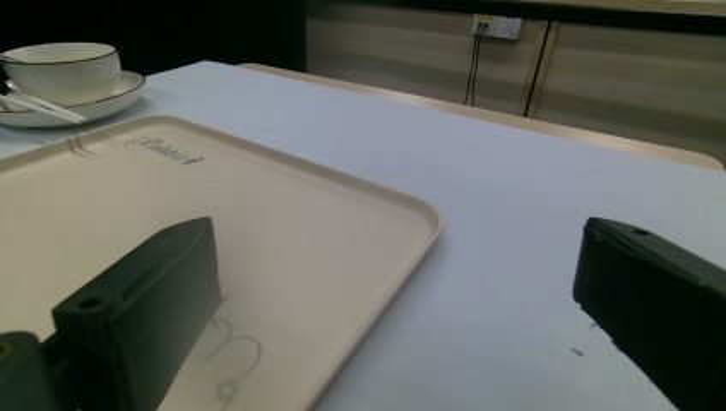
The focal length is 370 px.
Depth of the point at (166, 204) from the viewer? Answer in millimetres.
301 mm
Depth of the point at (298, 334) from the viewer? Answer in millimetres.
202 mm
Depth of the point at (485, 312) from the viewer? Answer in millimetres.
219 mm
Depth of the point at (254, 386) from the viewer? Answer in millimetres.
178 mm
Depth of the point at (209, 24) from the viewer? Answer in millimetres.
1142 mm
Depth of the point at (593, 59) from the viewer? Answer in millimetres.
1283 mm
